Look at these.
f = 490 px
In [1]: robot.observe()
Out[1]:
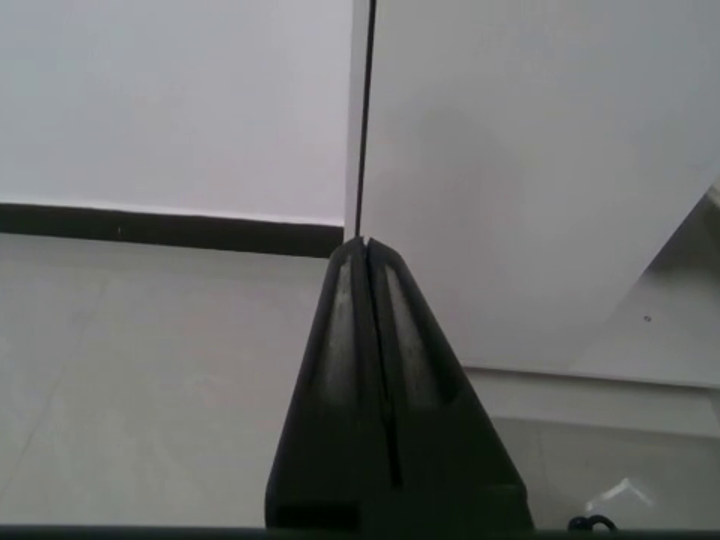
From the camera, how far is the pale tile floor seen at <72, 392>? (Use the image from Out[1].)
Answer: 58.3 centimetres.
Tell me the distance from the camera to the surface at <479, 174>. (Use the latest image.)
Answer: 32.8 centimetres.
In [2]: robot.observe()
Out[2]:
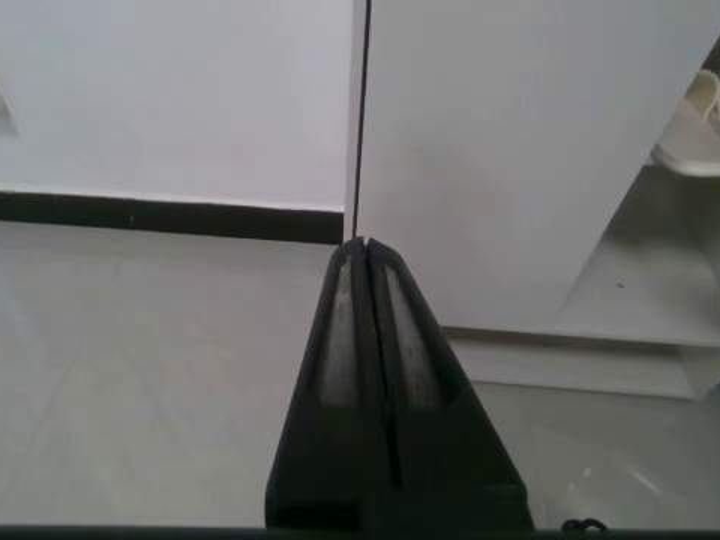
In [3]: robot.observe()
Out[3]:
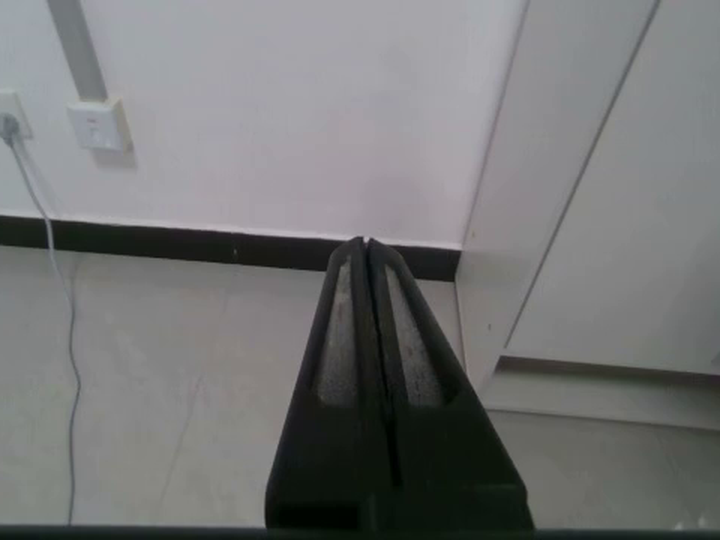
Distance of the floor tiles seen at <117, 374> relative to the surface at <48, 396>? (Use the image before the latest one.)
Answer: 8.7 centimetres.
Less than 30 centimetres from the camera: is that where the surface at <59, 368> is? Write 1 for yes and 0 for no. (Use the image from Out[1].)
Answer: 0
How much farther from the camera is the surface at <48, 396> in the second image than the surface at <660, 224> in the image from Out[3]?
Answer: 14.1 centimetres.
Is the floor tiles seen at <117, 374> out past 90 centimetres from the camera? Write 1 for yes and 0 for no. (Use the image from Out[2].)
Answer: 0
